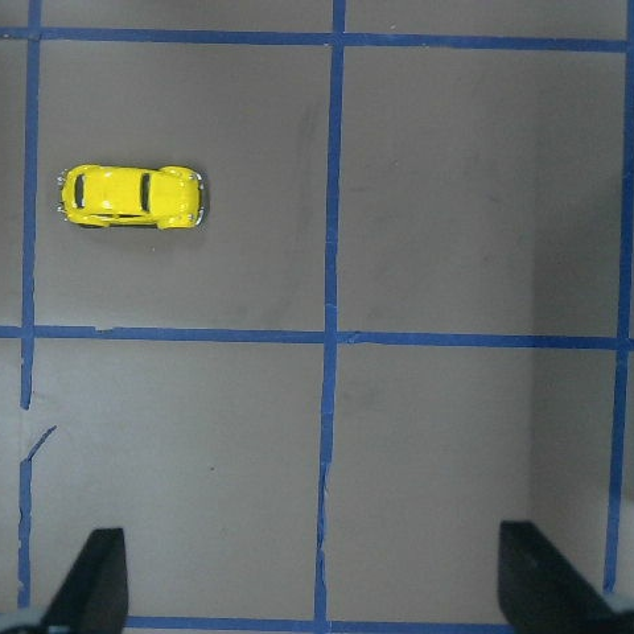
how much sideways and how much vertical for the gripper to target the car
left: 13.8 centimeters and up: 12.2 centimeters
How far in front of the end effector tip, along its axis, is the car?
31.9 centimeters
